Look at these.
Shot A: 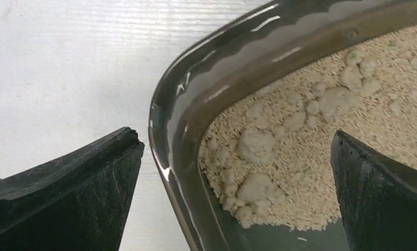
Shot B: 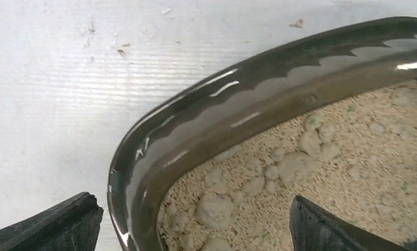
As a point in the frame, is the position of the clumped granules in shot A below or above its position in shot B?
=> Above
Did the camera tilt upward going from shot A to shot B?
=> Yes
